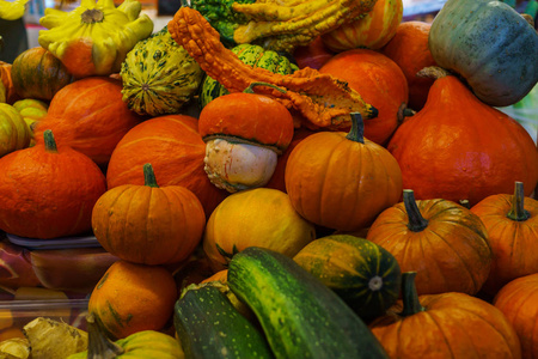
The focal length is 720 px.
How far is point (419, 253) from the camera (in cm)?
79.1
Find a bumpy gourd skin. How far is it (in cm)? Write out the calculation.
Pixel: (298, 86)
Endpoints: (169, 29), (370, 117)
Apparent span = √((370 - 169)² + (117 - 29)²) = 219 px
Physical span ≈ 30.2 cm
Distance from the camera = focal length · physical span / apparent span = 720 · 30.2 / 219 = 99.3 cm
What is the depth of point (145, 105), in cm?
107.0
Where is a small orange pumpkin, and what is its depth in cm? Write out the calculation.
Pixel: (342, 178)
Endpoints: (285, 175), (401, 182)
Apparent span = √((401 - 285)² + (182 - 175)²) = 116 px
Physical span ≈ 13.9 cm
Distance from the camera = focal length · physical span / apparent span = 720 · 13.9 / 116 = 86.3 cm
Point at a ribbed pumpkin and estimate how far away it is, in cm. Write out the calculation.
Pixel: (435, 244)
Endpoints: (379, 214), (488, 273)
Apparent span = √((488 - 379)² + (273 - 214)²) = 124 px
Physical span ≈ 13.6 cm
Distance from the camera = focal length · physical span / apparent span = 720 · 13.6 / 124 = 79.0 cm
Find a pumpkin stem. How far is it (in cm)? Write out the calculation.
Pixel: (410, 296)
Endpoints: (408, 272), (411, 315)
Apparent span = √((411 - 408)² + (315 - 272)²) = 43 px
Physical span ≈ 4.3 cm
Distance from the camera = focal length · physical span / apparent span = 720 · 4.3 / 43 = 72.0 cm
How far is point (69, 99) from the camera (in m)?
1.100
